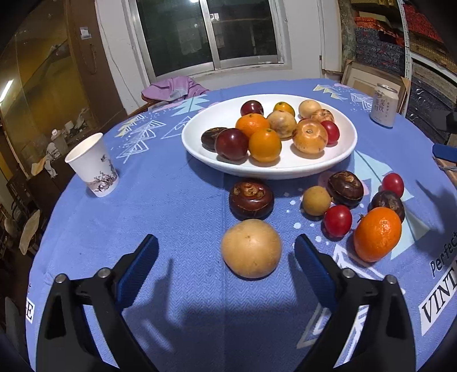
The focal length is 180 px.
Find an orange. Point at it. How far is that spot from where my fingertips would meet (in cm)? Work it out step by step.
Where the fingertips would meet: pixel (225, 234), depth ~ 13.1 cm
Orange: pixel (265, 145), depth ~ 17.9 cm
Ahead = object depth - fingertip depth = 17.9 - 13.1 = 4.8 cm
Right of the fingertips ~ 4.3 cm
Down from the fingertips ~ -8.1 cm
Distance = sqrt(ahead**2 + right**2 + down**2) = sqrt(4.8**2 + 4.3**2 + (-8.1)**2) = 10.4 cm
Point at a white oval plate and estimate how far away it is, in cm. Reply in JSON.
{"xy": [248, 168], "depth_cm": 15.4}
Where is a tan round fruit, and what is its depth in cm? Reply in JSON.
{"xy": [251, 248], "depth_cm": 10.9}
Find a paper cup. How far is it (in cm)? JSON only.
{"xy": [89, 159], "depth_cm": 18.5}
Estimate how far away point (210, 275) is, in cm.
12.9
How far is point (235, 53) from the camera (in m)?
1.09
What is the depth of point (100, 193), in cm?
22.4
